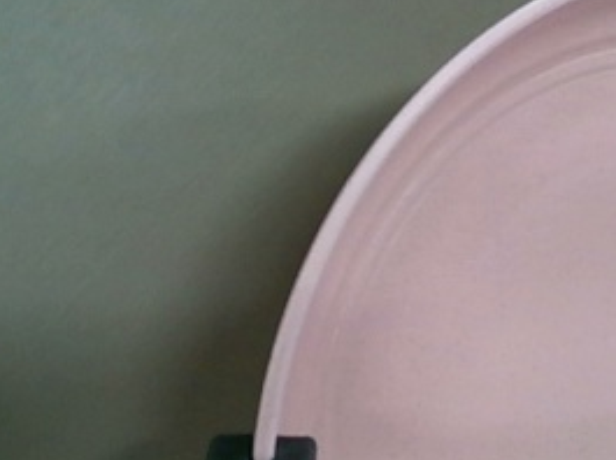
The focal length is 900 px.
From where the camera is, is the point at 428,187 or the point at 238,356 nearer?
the point at 428,187

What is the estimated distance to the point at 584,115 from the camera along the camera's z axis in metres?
0.19

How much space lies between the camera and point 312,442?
16.1 centimetres

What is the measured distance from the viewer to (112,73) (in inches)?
7.53

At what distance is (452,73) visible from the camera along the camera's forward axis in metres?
0.17

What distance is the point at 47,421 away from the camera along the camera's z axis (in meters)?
0.19

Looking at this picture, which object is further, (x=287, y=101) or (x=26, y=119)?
(x=287, y=101)

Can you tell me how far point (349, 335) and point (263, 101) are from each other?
6.0 cm

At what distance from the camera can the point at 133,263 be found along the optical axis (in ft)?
0.64

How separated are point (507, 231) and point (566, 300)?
0.072 ft

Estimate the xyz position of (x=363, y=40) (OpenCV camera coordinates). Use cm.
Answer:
(1.3, -4.5, 21.2)

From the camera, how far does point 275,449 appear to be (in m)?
0.16

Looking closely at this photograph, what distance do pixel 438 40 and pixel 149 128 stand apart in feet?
0.25

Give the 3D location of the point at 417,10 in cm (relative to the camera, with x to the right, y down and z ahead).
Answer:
(2.7, -5.4, 21.7)

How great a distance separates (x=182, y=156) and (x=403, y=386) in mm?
68

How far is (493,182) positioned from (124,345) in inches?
3.33

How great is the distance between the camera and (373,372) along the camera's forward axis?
178mm

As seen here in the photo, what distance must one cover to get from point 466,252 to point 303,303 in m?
0.04

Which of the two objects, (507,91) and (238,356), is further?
(238,356)

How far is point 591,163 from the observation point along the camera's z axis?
0.639 feet

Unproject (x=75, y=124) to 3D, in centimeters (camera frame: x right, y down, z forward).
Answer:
(-4.9, -2.2, 18.9)
